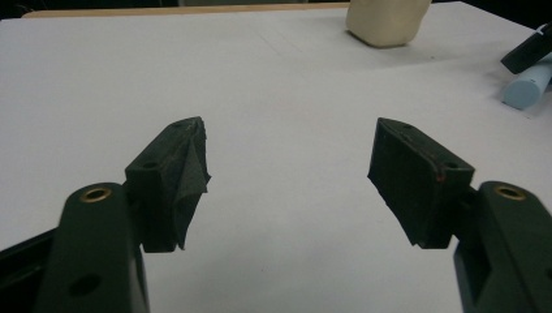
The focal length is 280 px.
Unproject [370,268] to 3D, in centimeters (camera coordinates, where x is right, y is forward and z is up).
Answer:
(5.0, 14.9, -5.9)

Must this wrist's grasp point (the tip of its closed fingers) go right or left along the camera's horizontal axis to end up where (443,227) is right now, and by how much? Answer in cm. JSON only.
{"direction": "right", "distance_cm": 4.3}

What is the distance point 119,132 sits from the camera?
0.675 feet

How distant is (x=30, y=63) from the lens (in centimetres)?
26.4

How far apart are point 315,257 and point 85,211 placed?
114mm

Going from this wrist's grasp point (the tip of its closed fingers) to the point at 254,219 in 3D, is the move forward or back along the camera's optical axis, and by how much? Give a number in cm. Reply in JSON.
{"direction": "forward", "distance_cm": 5.6}

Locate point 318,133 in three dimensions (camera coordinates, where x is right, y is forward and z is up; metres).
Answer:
(0.034, 0.230, 0.019)

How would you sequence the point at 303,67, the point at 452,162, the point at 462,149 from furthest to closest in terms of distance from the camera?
the point at 303,67 > the point at 462,149 > the point at 452,162

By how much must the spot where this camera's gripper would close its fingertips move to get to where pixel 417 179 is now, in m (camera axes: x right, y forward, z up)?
(0.037, -0.025, -0.011)

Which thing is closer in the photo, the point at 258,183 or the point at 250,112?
the point at 258,183

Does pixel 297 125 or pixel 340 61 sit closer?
pixel 297 125

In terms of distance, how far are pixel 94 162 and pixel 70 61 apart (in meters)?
0.155

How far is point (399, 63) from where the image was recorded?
350 mm

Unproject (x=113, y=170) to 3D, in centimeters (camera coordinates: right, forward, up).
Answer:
(-10.4, 17.9, -0.8)

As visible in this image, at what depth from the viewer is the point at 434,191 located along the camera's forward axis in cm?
7.6

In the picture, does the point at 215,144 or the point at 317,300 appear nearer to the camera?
the point at 317,300

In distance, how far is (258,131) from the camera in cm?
22.5

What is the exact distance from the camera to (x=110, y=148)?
19.4 centimetres

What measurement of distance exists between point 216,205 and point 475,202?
0.131m

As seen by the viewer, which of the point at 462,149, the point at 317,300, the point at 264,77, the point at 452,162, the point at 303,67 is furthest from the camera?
the point at 303,67

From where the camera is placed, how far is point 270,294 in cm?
13.4

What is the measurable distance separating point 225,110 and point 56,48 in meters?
0.202

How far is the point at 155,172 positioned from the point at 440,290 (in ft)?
0.494

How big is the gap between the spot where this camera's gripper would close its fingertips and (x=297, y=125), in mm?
130

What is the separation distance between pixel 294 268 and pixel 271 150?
0.090 m

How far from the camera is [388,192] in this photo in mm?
98

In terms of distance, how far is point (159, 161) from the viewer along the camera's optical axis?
0.078 m
